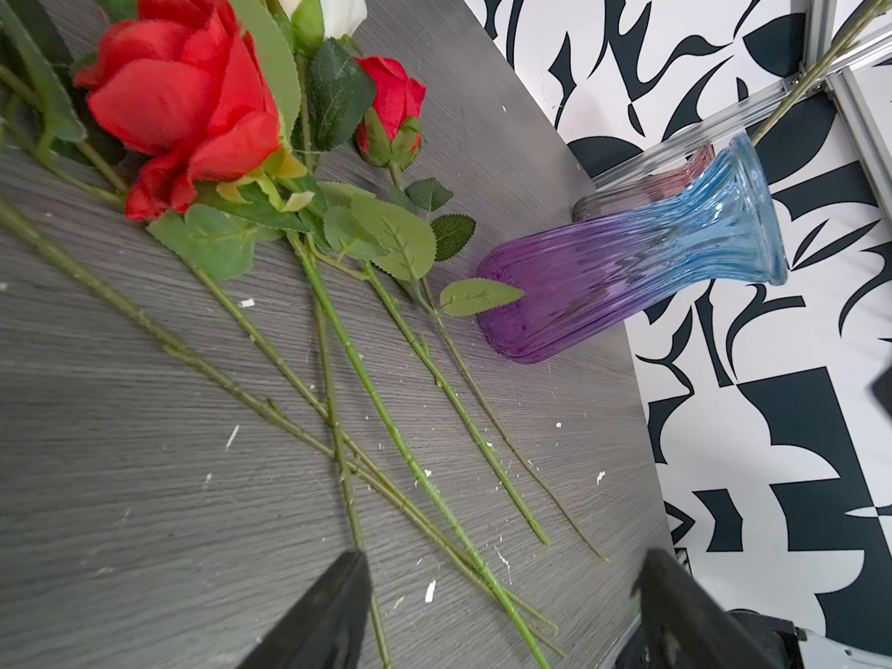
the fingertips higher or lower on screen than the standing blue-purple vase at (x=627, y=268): lower
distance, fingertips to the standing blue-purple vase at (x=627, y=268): 0.256 m
